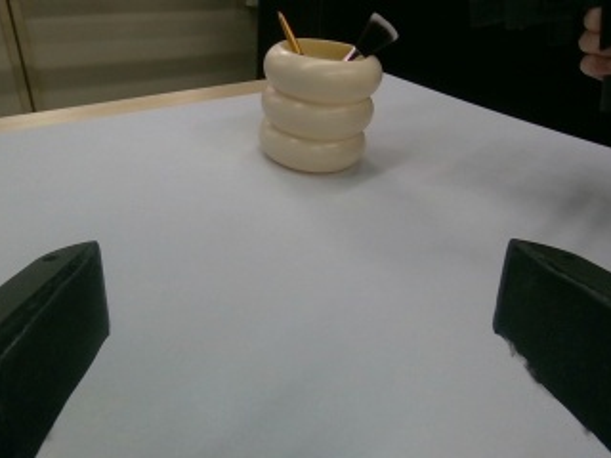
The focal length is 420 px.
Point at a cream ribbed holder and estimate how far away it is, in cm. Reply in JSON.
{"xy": [317, 94], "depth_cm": 33.1}
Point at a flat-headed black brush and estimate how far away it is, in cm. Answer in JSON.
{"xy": [379, 35], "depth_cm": 34.3}
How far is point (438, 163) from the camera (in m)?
0.42
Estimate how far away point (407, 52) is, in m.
1.18
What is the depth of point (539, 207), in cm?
36.3
